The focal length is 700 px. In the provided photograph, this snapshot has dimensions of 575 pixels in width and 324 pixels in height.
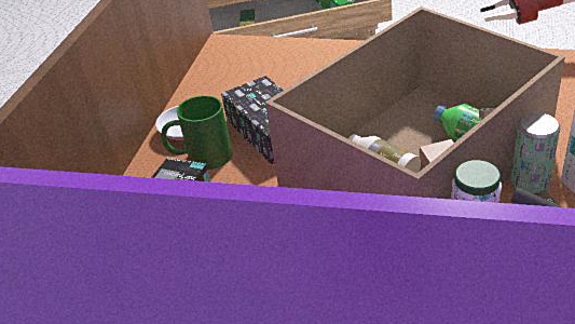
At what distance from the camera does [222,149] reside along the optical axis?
1.26m

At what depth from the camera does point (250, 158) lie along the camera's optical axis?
1285 mm

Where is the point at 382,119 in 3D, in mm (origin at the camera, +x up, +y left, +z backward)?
(81, -181, -1332)

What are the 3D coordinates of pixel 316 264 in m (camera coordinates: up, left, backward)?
(-0.090, -0.026, -0.621)

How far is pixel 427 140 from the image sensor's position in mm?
1266

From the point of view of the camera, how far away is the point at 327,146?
1.05m

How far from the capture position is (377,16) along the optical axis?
104.64 inches

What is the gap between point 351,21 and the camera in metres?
2.64

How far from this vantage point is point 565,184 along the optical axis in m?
1.14

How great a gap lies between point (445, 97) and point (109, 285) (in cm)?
85.4

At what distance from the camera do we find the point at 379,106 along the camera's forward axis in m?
1.33

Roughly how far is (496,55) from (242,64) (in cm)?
56.4

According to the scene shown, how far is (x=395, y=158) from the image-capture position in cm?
115.4

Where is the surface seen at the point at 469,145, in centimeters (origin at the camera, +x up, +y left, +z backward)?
(2.5, -26.5, -100.6)
